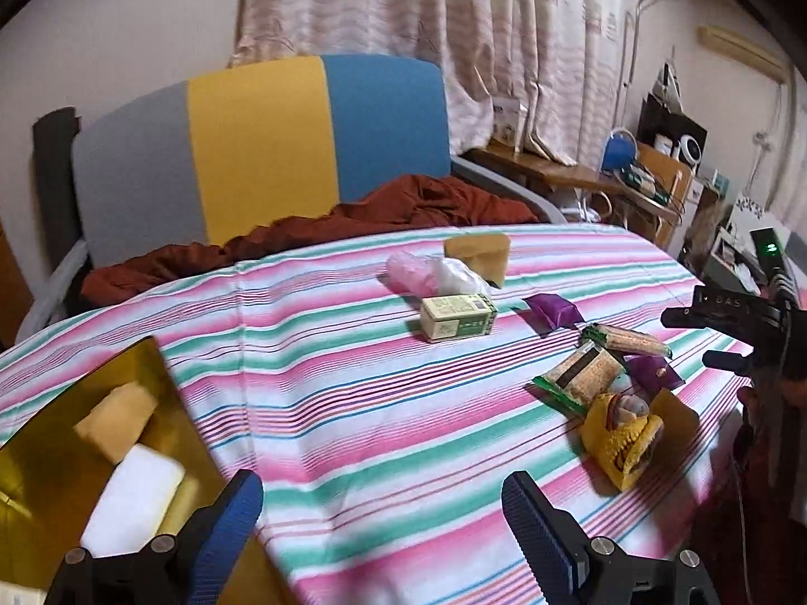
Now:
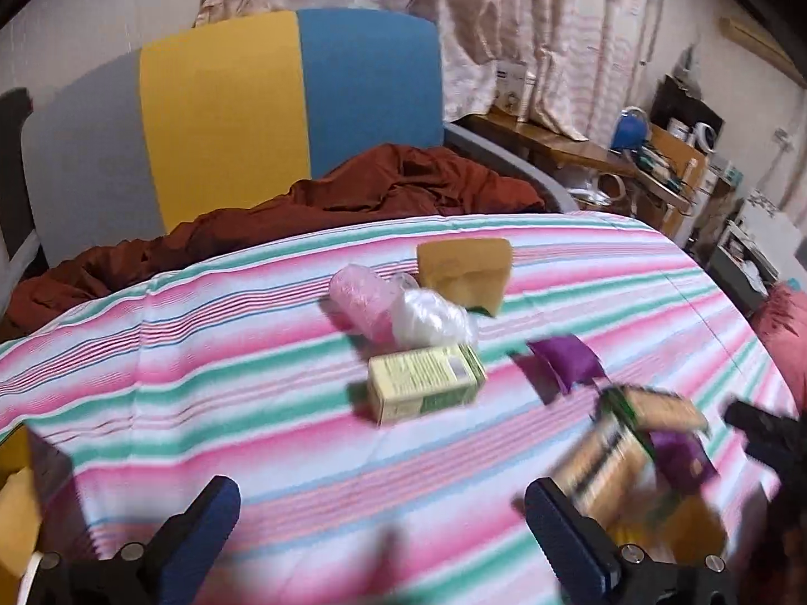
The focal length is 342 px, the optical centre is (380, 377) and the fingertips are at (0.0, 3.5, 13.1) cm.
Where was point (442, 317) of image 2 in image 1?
[467, 275]
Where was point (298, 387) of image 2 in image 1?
[370, 323]
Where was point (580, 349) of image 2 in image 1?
[563, 301]
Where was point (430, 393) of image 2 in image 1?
[463, 316]
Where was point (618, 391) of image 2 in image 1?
[593, 327]
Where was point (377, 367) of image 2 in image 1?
[427, 302]
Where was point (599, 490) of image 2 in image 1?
[584, 376]
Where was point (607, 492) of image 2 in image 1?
[591, 379]
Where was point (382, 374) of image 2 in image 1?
[431, 305]
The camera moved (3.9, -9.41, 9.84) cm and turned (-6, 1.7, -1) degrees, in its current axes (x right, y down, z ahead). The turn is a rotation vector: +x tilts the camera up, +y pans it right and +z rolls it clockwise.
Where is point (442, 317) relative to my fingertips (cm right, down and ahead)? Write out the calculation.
Same point in image 1: (467, 275)
Lens distortion: too large to triangulate
Depth ≈ 21.1 cm
Right of the camera ≈ 4.0 cm
Down from the camera ≈ -3.8 cm
Offset = (right, down, depth) - fingertips = (4.0, -3.8, 21.1) - (0.0, 3.5, 13.1) = (4.0, -7.3, 8.0) cm
Between the fingers? no
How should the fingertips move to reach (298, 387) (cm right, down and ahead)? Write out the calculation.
Same point in image 1: (370, 323)
Lens distortion: small
With the camera's turn undone = (370, 323) rotated by (6, -1.7, 1) degrees = (361, 285)
Parallax in y = 285 - 387 = -102 px
Pixels from centre = 285 - 377 = -92 px
Depth = (focal length * move down - pixels from centre * move ahead) / parallax = (342 * (-9.41) - (-92) * 9.84) / (-102) = (-3218.22 - (-905.28)) / (-102) = -2312.94 / (-102) = 22.7 cm
Right of the camera ≈ -5.6 cm
Down from the camera ≈ 0.7 cm
Offset = (right, down, depth) - fingertips = (-5.6, 0.7, 22.7) - (0.0, 3.5, 13.1) = (-5.6, -2.8, 9.6) cm
Between the fingers? no
